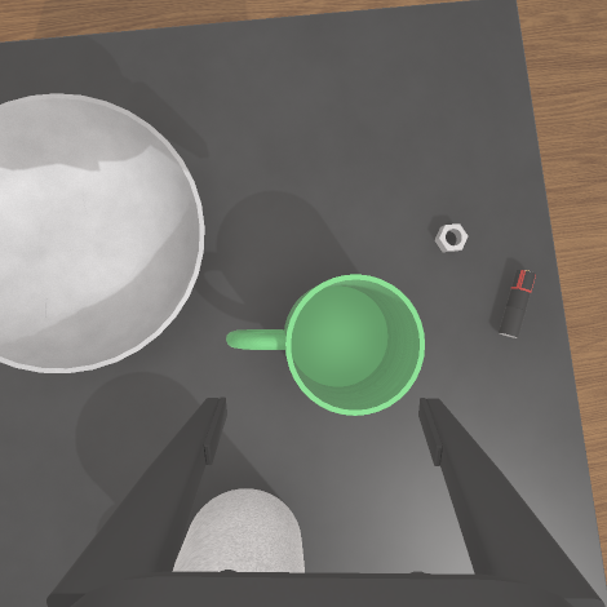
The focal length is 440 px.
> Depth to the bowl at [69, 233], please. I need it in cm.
31.0 cm
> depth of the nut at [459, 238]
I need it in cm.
32.5 cm
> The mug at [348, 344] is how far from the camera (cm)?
32.1 cm
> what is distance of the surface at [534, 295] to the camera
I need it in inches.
13.1 in
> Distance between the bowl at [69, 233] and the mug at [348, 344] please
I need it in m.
0.213 m
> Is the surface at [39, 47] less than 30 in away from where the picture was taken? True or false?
true
